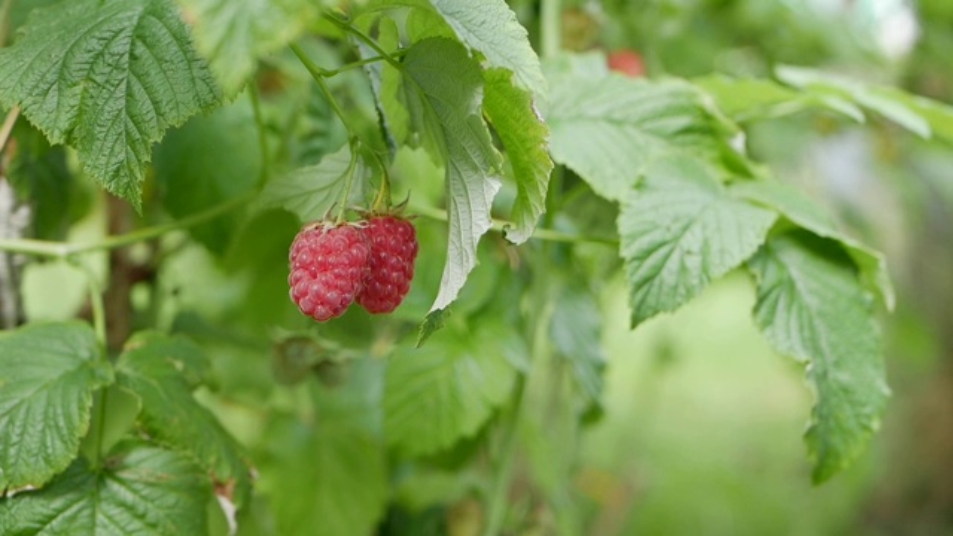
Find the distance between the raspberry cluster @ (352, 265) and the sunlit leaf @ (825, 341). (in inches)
roughly 6.1 inches
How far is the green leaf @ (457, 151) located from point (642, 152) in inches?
The distance is about 4.7 inches.
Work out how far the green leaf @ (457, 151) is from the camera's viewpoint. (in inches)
About 14.8 inches.
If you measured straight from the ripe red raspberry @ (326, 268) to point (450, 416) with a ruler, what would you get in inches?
About 6.7 inches apart.
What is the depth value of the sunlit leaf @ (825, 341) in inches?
The depth is 18.3 inches.
